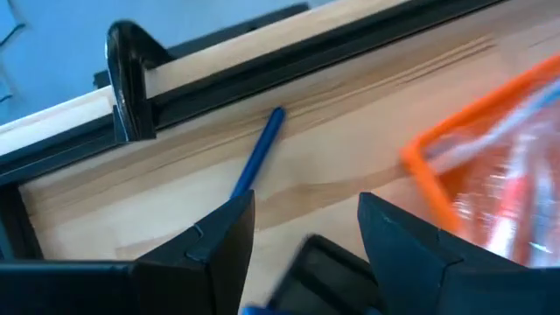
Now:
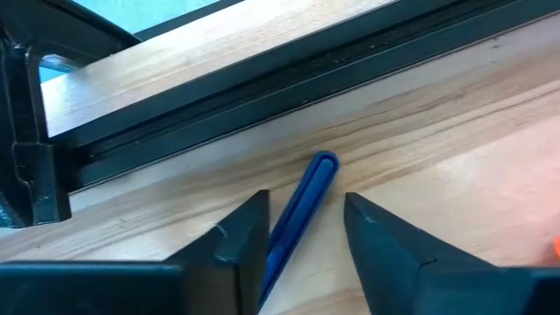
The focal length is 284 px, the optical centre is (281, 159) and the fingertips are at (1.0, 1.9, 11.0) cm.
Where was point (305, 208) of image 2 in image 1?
[266, 142]
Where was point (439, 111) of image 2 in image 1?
[338, 91]
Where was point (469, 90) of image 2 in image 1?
[352, 80]
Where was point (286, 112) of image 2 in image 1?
[262, 88]
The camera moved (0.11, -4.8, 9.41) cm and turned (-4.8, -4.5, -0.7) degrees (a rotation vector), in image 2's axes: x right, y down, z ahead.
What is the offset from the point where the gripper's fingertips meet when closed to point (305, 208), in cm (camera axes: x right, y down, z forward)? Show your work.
In image 1: (266, 142)
Lens distortion: small
With the camera's turn undone = (266, 142) rotated by (4.8, 4.5, 0.7) degrees = (289, 118)
Parallax in y = 118 - 208 = -90 px
Pixels from centre = 118 - 159 = -41 px
Depth = (focal length · move down - pixels from centre · move ahead) / parallax = (284 · (-4.8) - (-41) · 9.41) / (-90) = (-1363.2 - (-385.81)) / (-90) = -977.39 / (-90) = 10.9 cm
Right of the camera = (x - centre x) · depth / focal length = (305 - 281) · 10.9 / 284 = 0.9 cm
Down from the camera = (y - centre y) · depth / focal length = (208 - 159) · 10.9 / 284 = 1.9 cm
Offset = (right, down, depth) - fingertips = (0.9, 1.9, 10.9) - (1.0, 1.9, 11.0) = (-0.1, 0.0, -0.1) cm
Between the fingers? yes
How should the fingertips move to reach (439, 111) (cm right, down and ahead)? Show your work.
In image 1: (338, 91)
Lens distortion: small
With the camera's turn undone = (338, 91) rotated by (4.8, 4.5, 0.7) degrees = (364, 65)
Parallax in x = 364 - 439 = -75 px
Pixels from centre = 364 - 281 = 83 px
Depth = (focal length · move right - pixels from centre · move ahead) / parallax = (284 · 0.11 - 83 · 9.41) / (-75) = (31.24 - 781.03) / (-75) = -749.79 / (-75) = 10.0 cm
Right of the camera = (x - centre x) · depth / focal length = (439 - 281) · 10.0 / 284 = 5.6 cm
Down from the camera = (y - centre y) · depth / focal length = (111 - 159) · 10.0 / 284 = -1.7 cm
Offset = (right, down, depth) - fingertips = (5.6, -1.7, 10.0) - (1.0, 1.9, 11.0) = (4.6, -3.6, -1.0) cm
Between the fingers? no
